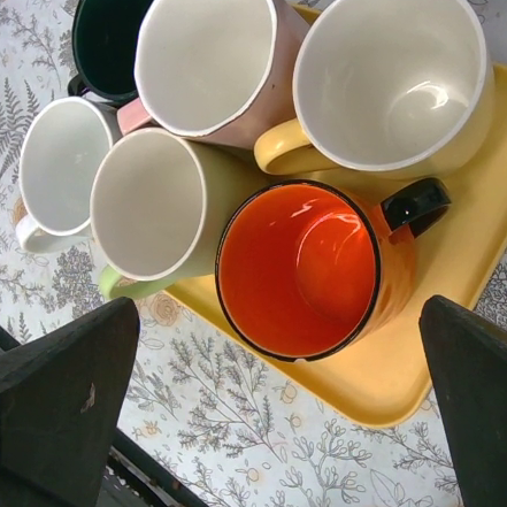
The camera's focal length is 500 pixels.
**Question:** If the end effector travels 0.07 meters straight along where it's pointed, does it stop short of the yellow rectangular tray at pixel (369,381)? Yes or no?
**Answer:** no

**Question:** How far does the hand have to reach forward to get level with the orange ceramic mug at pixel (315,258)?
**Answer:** 0.116 meters or so.

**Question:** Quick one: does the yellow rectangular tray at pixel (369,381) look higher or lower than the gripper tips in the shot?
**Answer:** In the shot, the yellow rectangular tray at pixel (369,381) appears lower than the gripper tips.

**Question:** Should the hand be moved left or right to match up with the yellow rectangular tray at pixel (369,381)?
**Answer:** Right, as far as I can tell.

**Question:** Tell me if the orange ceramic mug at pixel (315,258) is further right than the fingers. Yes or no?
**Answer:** yes

